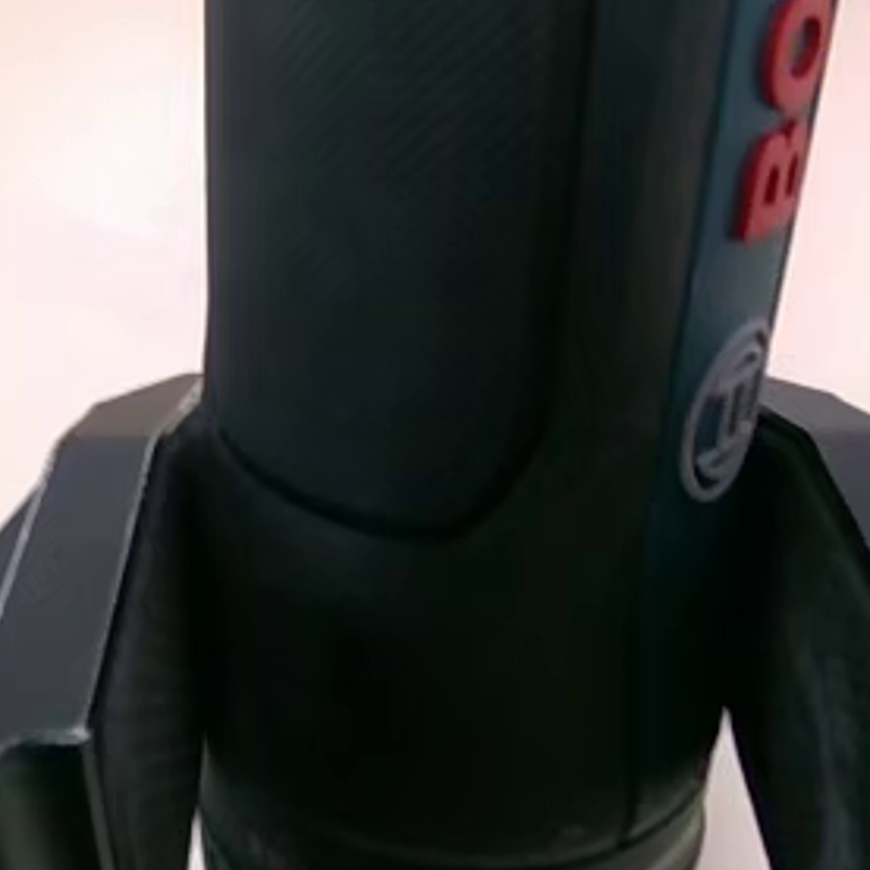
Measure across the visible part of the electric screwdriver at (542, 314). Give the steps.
Real size ≈ 3.2 cm
Opposite edges: (212, 309), (771, 319)
Apparent size = √((771 − 212)² + (319 − 309)²) = 559 px
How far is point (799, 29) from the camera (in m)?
0.062
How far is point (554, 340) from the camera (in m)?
0.063
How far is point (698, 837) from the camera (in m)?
0.089
